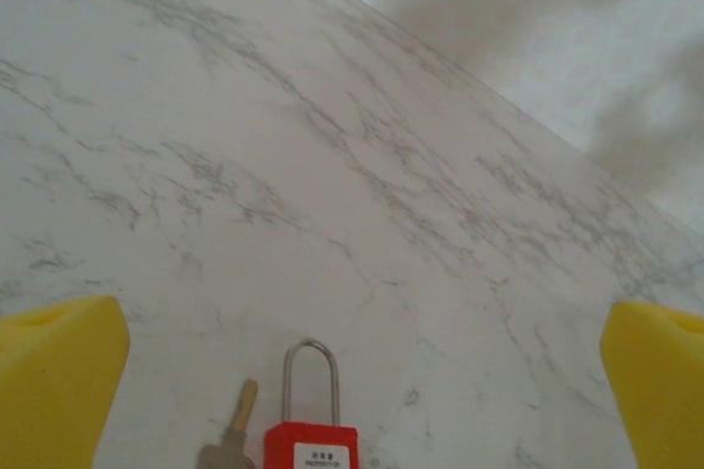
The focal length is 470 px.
Does the gripper move toward the red padlock at pixel (312, 447) when it travels right? Return JSON.
=> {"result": false}
In this image, should the gripper shift left or right to widen the gap between itself and the loose key at pixel (231, 435)? Return JSON.
=> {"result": "right"}
